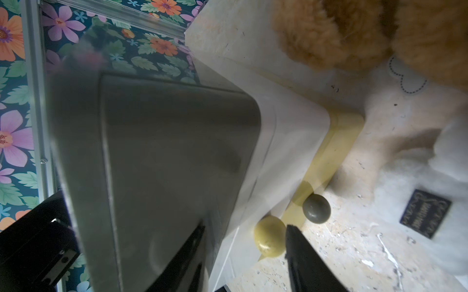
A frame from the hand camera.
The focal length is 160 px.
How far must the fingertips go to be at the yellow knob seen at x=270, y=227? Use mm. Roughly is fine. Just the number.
43
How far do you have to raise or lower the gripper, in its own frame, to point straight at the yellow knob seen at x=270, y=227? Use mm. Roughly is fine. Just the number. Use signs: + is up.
-26
